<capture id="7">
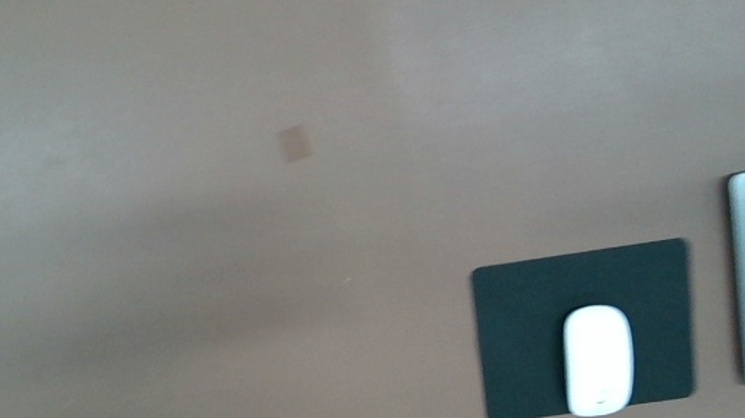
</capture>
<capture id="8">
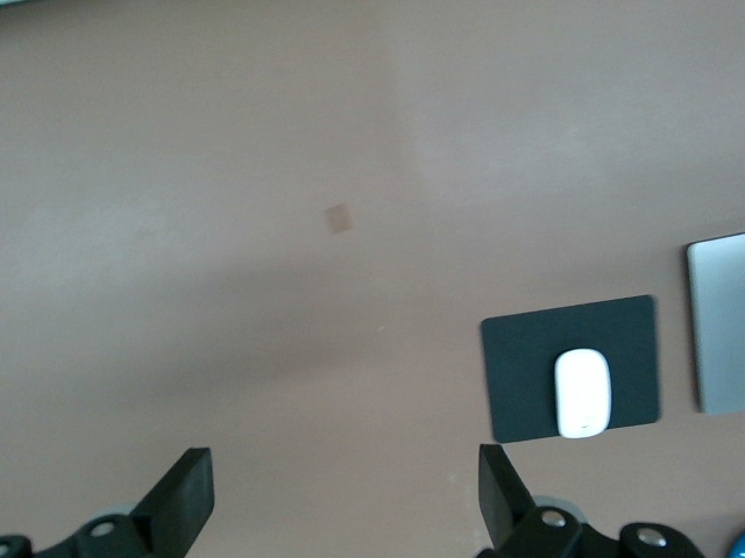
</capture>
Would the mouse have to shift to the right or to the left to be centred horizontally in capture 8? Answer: left
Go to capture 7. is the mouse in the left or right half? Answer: right
